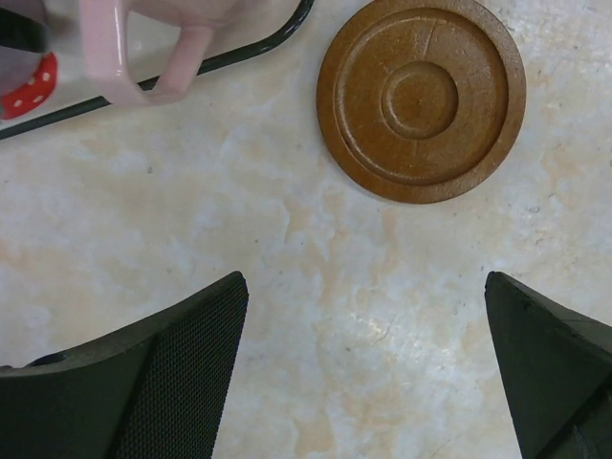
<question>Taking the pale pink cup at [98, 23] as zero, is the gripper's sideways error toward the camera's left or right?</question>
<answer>Right.</answer>
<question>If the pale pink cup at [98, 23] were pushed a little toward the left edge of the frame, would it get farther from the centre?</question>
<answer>Yes.</answer>
